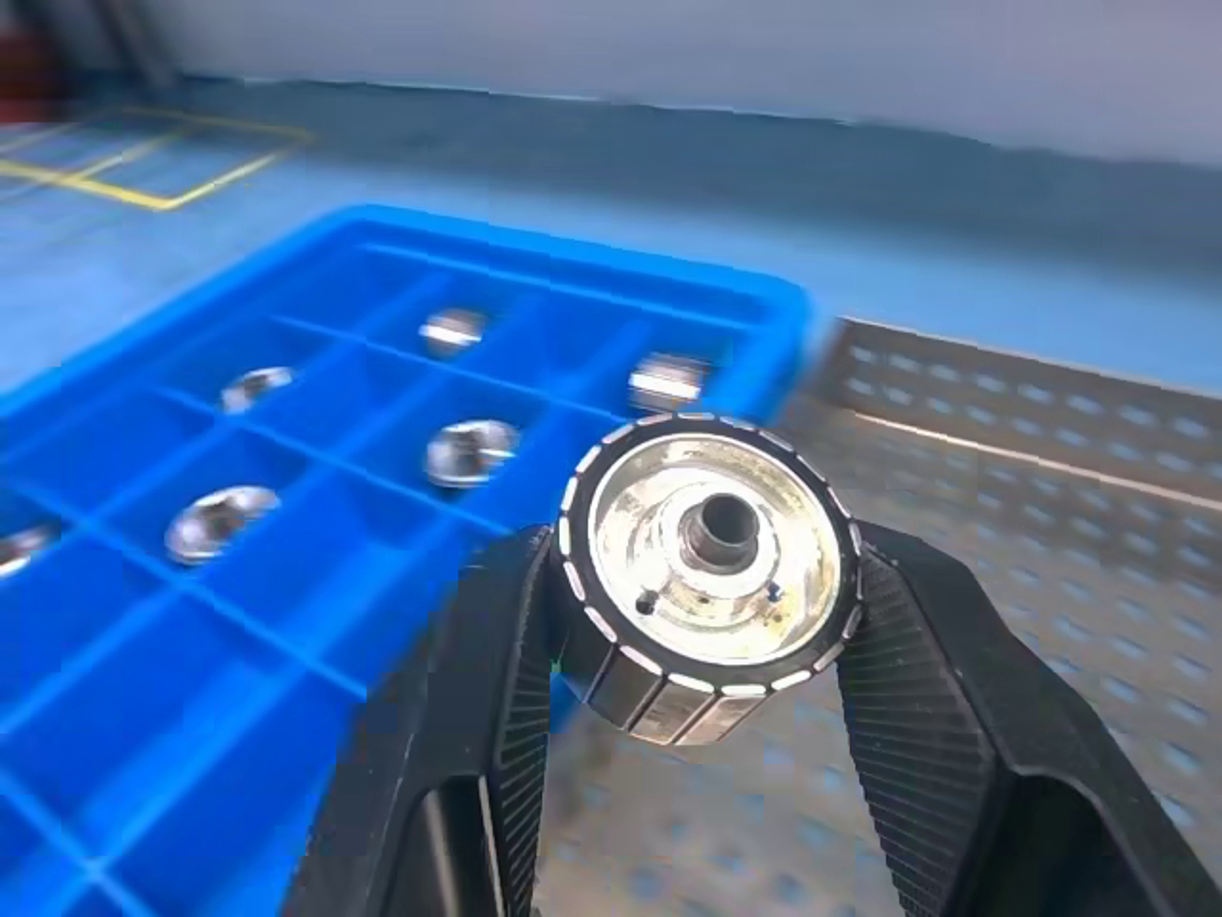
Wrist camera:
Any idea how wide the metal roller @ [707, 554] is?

3.6cm

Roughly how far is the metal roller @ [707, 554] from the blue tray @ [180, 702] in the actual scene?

19.7cm

